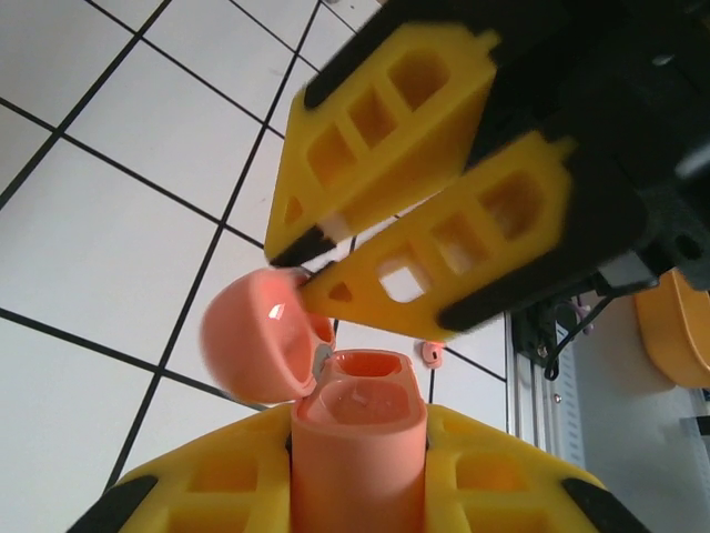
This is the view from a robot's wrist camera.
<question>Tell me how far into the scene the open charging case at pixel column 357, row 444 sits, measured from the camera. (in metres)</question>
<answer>0.060 m.</answer>
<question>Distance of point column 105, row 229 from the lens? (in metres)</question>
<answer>0.236 m.</answer>
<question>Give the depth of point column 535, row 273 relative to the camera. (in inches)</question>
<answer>3.0 in.</answer>
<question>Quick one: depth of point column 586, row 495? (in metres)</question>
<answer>0.060 m.</answer>
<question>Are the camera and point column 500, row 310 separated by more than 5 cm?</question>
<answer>Yep.</answer>
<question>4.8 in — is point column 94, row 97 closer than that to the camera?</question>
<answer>Nope.</answer>
